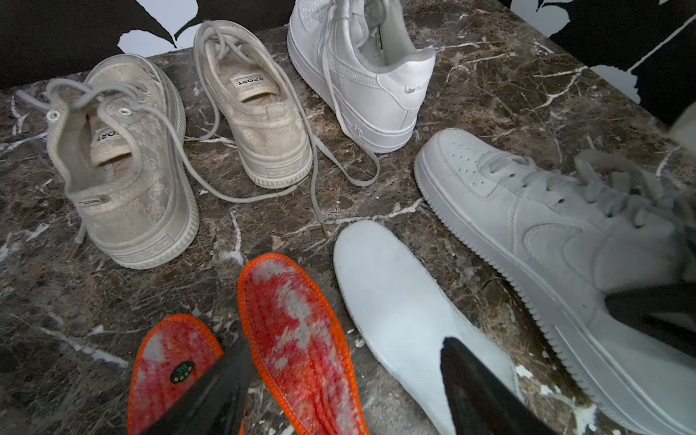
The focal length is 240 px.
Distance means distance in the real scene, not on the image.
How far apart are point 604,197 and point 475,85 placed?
27.9 centimetres

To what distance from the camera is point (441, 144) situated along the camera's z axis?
0.259m

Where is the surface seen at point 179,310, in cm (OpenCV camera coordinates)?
(-14.4, 8.3, 21.8)

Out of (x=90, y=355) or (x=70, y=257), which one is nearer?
(x=90, y=355)

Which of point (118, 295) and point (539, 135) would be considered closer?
point (118, 295)

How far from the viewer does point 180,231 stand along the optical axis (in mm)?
225

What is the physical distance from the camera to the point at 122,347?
8.00 inches

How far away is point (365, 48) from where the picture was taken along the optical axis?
28.4 cm

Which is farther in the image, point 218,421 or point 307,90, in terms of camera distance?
point 307,90

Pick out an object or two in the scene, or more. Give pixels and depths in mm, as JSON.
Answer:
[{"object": "white insole", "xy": [395, 301], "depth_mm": 218}, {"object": "orange insoles", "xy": [297, 339], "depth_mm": 208}]

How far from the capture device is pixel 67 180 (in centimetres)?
18.1

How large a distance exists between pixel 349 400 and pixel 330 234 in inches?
5.31

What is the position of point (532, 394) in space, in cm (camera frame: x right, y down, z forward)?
(16.2, 14.7, 20.7)

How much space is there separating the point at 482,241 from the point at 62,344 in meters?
0.373

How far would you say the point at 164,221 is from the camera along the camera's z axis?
0.208 metres

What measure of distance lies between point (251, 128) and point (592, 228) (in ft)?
0.918

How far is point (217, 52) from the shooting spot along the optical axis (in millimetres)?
253

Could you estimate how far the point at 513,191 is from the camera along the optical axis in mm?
207
